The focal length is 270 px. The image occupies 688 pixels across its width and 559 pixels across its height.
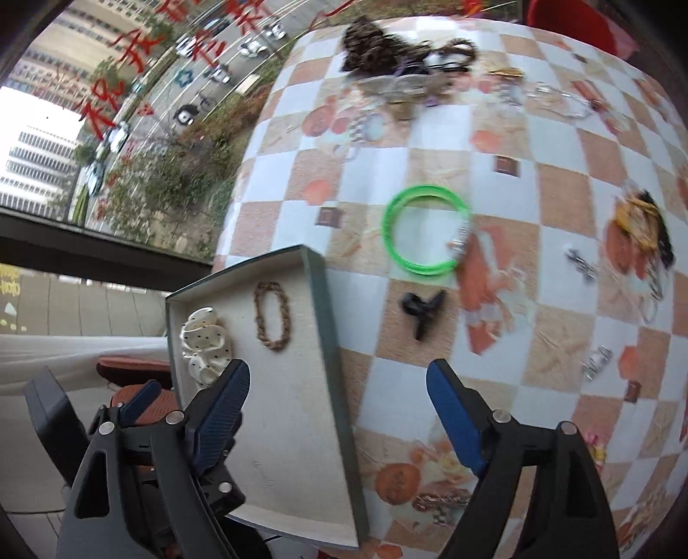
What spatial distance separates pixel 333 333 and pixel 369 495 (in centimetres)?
16.6

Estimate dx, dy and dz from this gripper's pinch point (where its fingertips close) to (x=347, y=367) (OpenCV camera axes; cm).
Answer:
(0.8, 2.8, 9.5)

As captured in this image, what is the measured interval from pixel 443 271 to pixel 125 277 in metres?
0.690

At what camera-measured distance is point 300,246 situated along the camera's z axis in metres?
0.213

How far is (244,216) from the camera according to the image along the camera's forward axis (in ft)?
0.950

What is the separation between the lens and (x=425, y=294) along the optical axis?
20.5cm

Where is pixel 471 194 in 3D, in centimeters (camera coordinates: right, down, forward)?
(11.6, -8.6, 19.6)

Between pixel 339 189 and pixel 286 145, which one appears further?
pixel 286 145

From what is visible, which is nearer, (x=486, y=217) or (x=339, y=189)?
(x=486, y=217)

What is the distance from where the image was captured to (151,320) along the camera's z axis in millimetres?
2558

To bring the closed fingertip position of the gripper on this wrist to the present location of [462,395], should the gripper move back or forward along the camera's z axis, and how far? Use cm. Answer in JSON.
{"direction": "back", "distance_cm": 4.8}

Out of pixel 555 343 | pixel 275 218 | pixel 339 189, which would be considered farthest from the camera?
pixel 275 218

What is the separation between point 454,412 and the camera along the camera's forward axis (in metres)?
0.080

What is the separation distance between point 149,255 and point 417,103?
2.279 ft

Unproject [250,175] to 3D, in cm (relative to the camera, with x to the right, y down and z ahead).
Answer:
(-10.9, -14.8, 29.6)

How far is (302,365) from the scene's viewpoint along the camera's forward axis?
23.5 centimetres

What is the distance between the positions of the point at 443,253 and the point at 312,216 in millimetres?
129

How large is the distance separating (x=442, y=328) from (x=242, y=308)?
199 mm

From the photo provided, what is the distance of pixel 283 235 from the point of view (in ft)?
0.865

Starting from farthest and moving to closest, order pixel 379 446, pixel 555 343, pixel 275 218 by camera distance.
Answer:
pixel 275 218, pixel 379 446, pixel 555 343

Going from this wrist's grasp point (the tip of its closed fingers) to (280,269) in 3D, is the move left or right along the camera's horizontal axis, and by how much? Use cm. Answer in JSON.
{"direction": "left", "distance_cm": 5.6}

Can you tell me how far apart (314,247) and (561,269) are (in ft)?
0.737

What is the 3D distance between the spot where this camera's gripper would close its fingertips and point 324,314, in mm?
90

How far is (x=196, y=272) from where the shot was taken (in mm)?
717

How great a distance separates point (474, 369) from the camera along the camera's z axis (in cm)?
18.2

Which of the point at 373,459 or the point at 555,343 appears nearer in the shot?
the point at 555,343

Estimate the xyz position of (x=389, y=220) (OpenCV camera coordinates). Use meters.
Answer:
(0.045, -0.063, 0.219)
